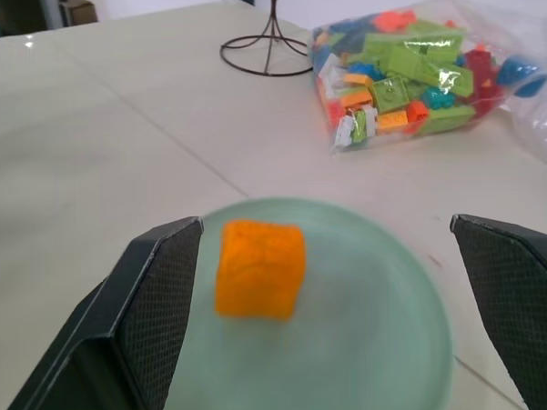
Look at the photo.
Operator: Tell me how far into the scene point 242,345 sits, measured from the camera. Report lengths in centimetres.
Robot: 22.0 centimetres.
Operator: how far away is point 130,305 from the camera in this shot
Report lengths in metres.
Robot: 0.061 metres.
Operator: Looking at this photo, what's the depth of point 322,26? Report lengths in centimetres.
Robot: 50.0 centimetres.
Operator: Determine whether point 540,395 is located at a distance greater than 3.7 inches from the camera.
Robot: No.
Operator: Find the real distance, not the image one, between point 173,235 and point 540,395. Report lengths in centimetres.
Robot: 8.0 centimetres.
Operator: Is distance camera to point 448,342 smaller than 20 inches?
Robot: Yes.
